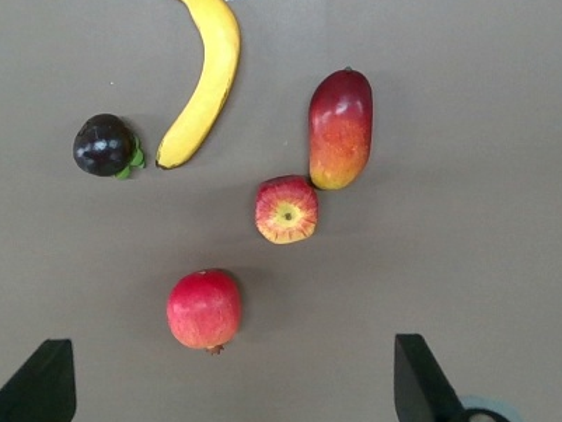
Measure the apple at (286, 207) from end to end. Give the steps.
Physical span ≈ 6.6 cm
Opposite edges: (286, 175), (286, 243)
Span in pixels = 243 - 175 = 68 px
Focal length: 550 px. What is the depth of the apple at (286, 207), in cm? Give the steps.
Distance = focal length × physical span / span in pixels = 550 × 6.6 / 68 = 53.4 cm
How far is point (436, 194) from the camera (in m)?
0.585
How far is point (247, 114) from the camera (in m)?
0.574
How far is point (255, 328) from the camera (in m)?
0.611
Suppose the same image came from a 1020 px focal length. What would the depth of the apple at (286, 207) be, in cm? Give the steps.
Distance = focal length × physical span / span in pixels = 1020 × 6.6 / 68 = 99.0 cm
